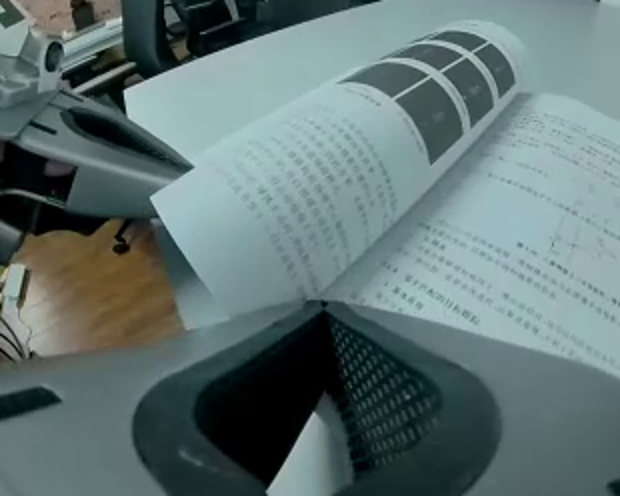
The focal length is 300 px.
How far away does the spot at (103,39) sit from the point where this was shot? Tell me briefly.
43.3 inches.

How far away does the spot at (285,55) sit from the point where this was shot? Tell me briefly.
14.7 inches.

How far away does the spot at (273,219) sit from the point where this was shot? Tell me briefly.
4.9 inches.

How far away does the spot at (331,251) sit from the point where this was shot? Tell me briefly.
5.4 inches.

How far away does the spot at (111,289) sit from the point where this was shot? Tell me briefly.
45.0 inches.

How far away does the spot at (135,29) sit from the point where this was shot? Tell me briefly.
33.5 inches.

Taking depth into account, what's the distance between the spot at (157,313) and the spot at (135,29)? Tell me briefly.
Best guess: 41.7 inches.

